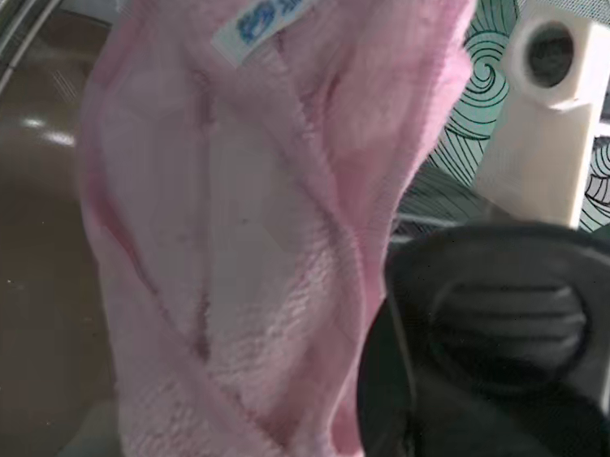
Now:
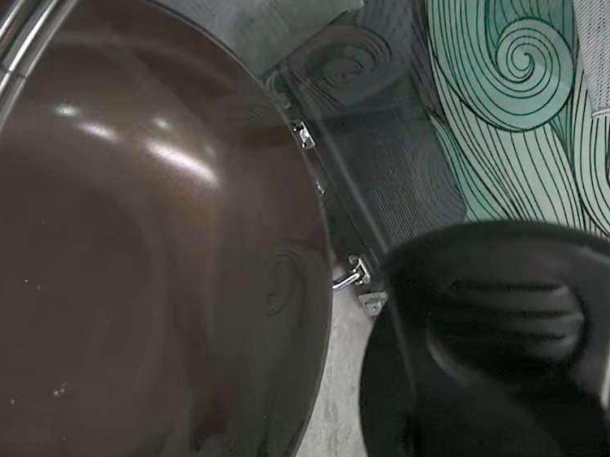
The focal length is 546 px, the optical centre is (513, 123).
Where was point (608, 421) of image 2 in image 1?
on the gripper
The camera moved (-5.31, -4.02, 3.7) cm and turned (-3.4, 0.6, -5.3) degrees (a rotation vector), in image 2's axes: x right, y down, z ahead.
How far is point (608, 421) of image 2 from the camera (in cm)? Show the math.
In image 1: it moves with the camera, so can't triangulate
Depth ~ 8.5 cm
